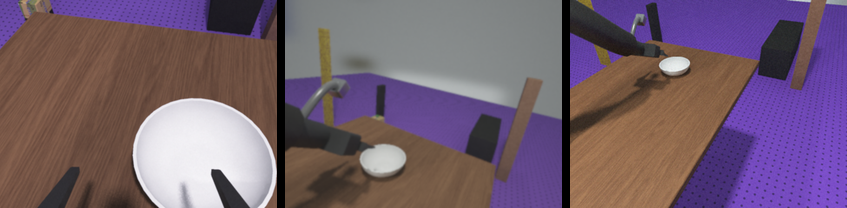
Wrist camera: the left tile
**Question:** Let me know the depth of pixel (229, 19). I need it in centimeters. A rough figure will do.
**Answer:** That's 161 centimeters.

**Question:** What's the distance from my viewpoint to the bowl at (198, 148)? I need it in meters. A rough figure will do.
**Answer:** Estimated at 0.27 meters.

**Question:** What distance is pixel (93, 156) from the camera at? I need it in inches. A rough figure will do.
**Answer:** Approximately 11 inches.

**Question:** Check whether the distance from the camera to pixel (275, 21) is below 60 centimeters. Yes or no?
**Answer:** no

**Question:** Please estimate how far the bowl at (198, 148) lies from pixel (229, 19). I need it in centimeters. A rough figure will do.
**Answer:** Just about 156 centimeters.

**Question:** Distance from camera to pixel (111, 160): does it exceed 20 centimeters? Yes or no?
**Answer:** yes

